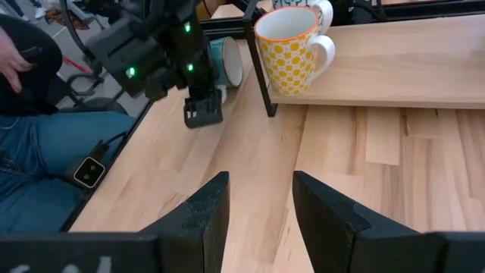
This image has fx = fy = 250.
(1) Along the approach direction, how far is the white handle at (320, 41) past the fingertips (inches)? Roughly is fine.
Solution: About 9 inches.
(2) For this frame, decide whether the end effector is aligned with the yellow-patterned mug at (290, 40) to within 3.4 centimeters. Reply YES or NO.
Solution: NO.
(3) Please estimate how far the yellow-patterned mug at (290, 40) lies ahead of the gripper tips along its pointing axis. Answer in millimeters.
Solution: Estimated 228 millimeters.
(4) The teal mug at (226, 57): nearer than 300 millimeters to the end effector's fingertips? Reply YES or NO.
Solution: NO.
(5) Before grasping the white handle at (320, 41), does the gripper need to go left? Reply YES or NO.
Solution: NO.
